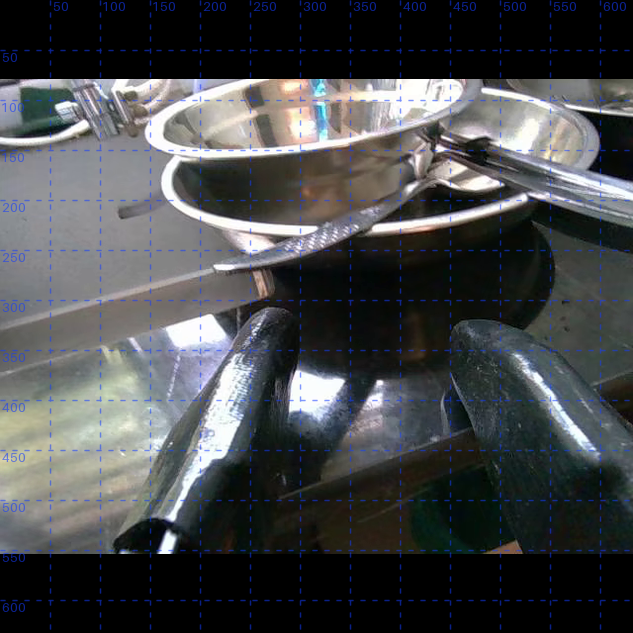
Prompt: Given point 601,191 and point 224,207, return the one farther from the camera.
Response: point 224,207

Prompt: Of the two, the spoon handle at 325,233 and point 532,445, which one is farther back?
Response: the spoon handle at 325,233

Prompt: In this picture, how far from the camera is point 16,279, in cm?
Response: 21 centimeters

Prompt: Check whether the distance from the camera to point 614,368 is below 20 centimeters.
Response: yes

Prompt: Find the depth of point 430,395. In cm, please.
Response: 11 centimeters

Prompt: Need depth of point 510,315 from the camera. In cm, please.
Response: 12 centimeters

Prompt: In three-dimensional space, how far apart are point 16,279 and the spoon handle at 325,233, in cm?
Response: 19 centimeters

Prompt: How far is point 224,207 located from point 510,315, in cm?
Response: 12 centimeters

